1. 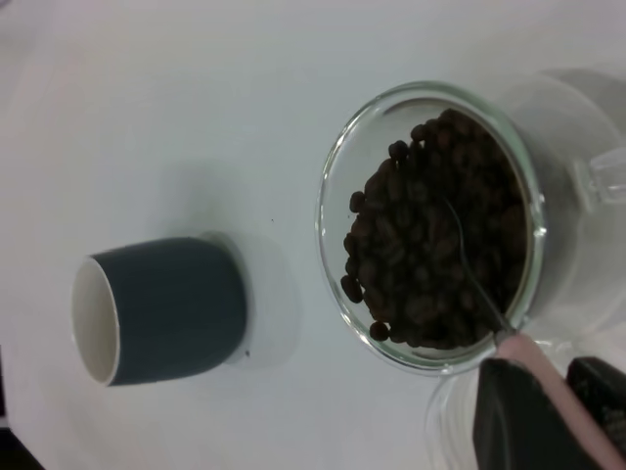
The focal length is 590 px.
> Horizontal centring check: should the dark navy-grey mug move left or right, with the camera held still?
right
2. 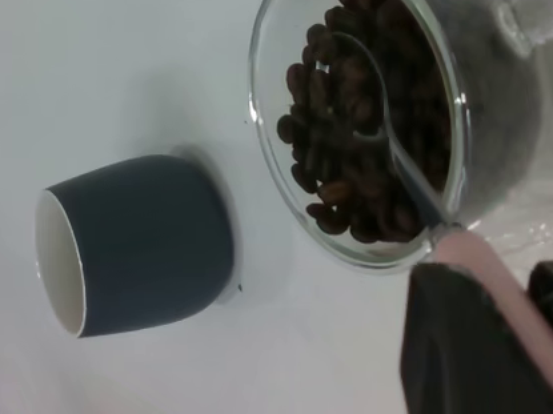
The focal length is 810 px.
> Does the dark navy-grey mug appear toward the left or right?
left
